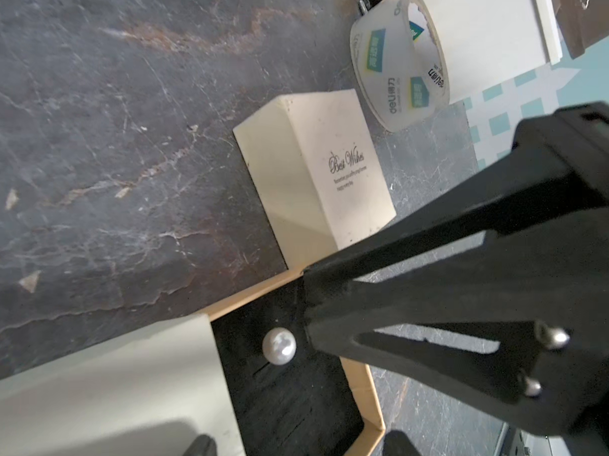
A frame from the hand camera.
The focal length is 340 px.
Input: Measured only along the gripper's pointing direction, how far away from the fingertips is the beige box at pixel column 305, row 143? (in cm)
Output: 10.2 centimeters
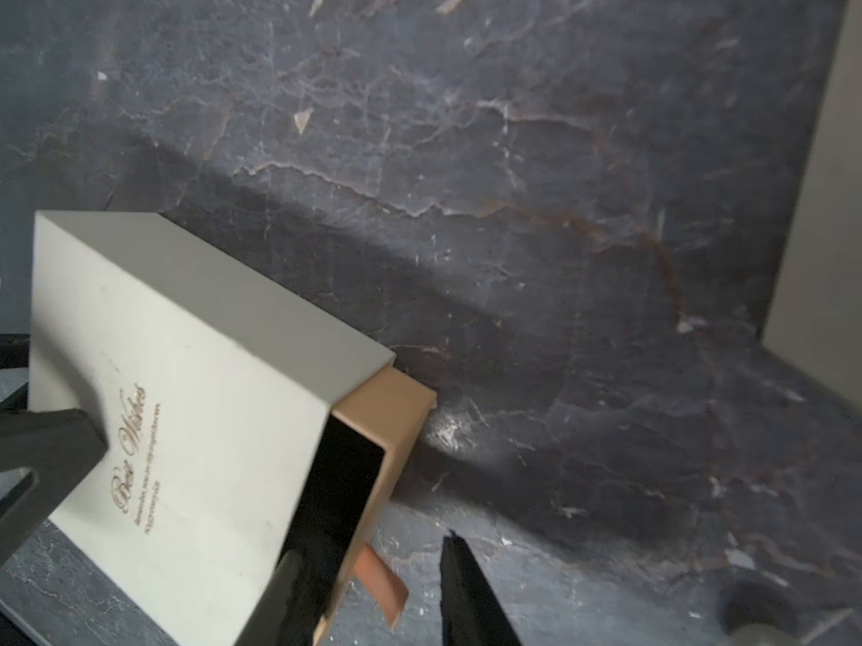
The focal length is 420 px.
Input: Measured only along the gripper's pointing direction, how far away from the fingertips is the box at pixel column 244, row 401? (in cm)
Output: 1.5 centimeters
